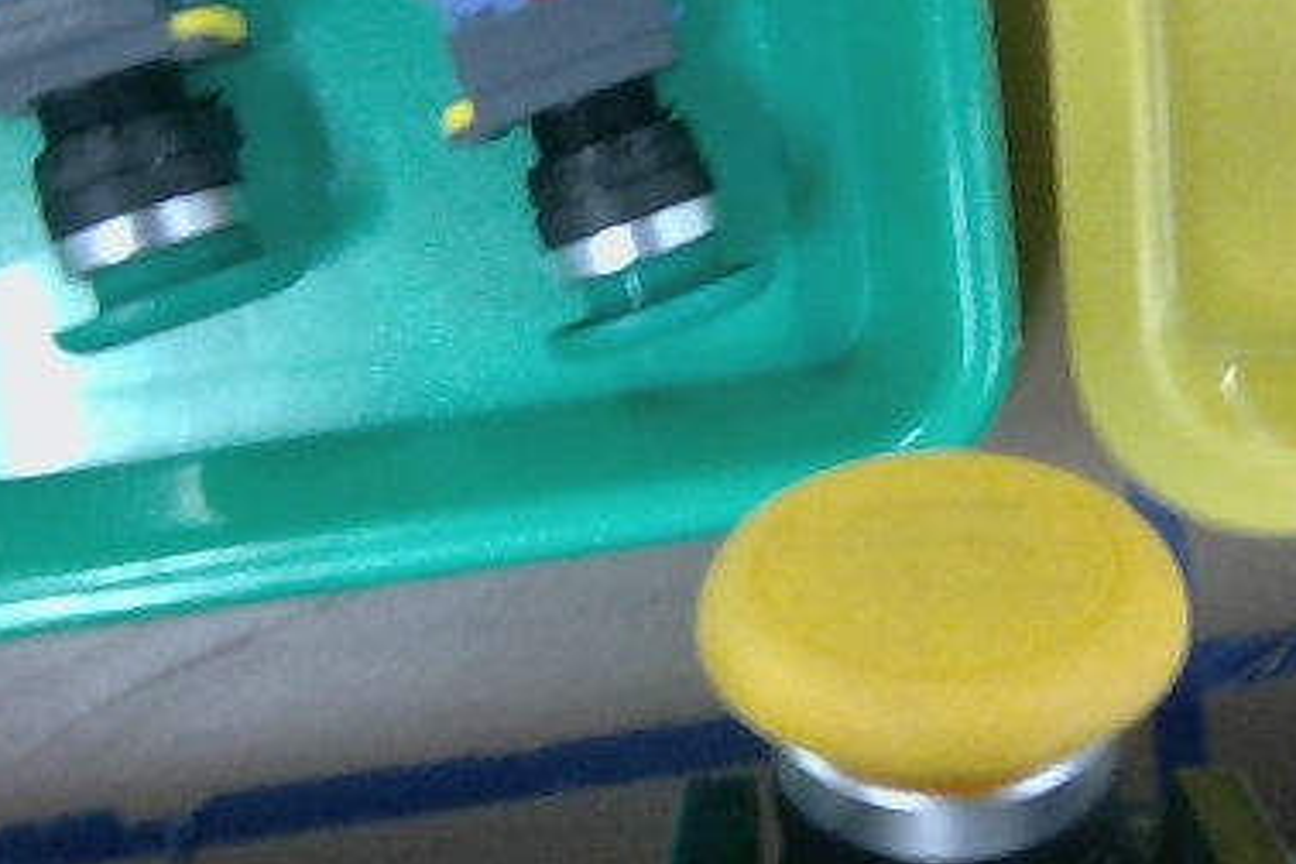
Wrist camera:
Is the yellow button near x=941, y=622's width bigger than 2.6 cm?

yes

